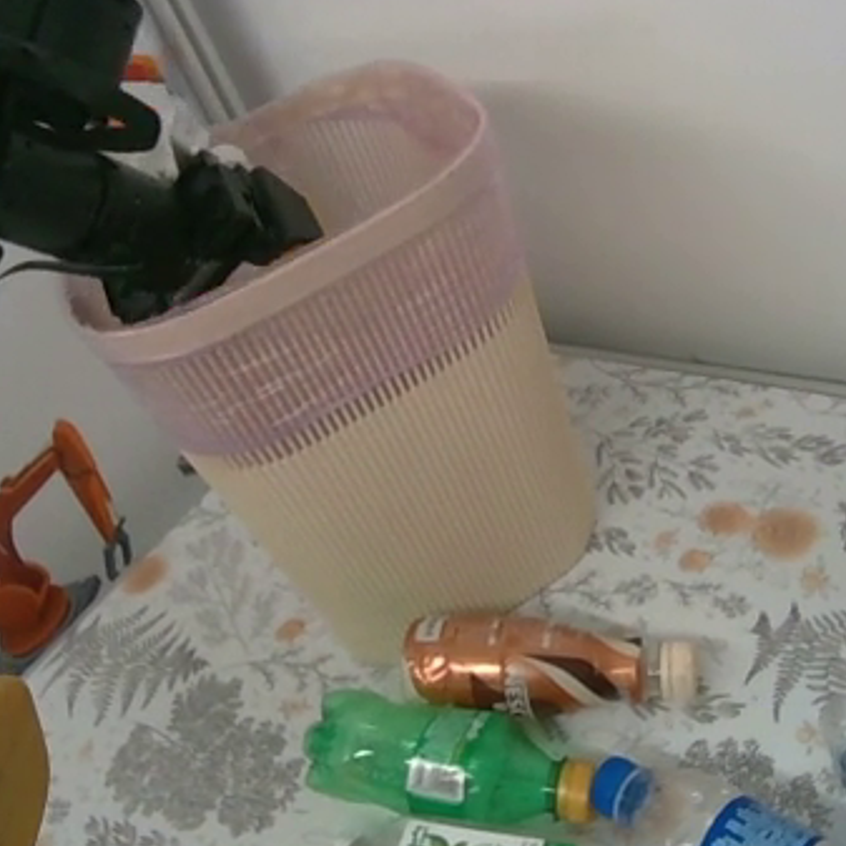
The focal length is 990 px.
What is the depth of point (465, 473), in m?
0.58
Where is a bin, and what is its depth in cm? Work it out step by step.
Location: (407, 417)
Endpoints: (219, 494), (519, 242)
Size in pixels = √((519 - 219)² + (494 - 242)²) = 392 px
Real size ≈ 21.7 cm
Distance = focal length × real size / size in pixels = 990 × 21.7 / 392 = 54.8 cm
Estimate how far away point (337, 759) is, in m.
0.55
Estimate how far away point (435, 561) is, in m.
0.60
